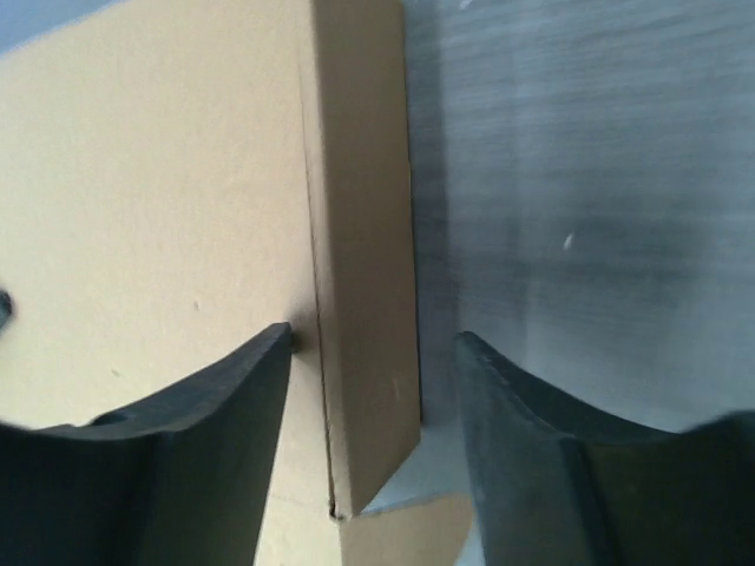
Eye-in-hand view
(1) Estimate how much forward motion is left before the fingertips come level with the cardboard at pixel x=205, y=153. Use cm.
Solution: That'd be 4.9 cm.
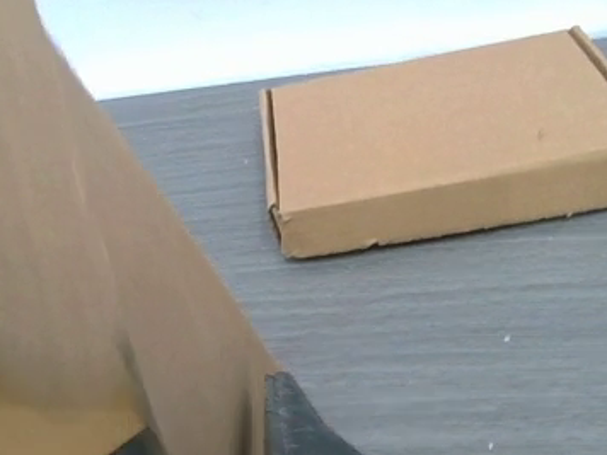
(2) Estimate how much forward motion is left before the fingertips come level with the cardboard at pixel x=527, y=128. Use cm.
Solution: That'd be 21.9 cm.
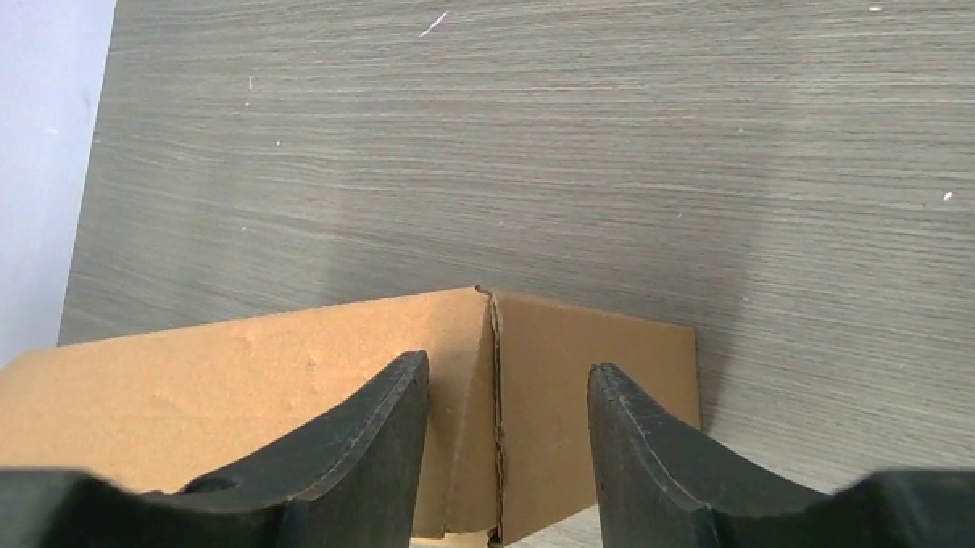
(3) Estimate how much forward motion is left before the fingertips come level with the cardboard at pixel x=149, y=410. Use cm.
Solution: That'd be 2.1 cm.
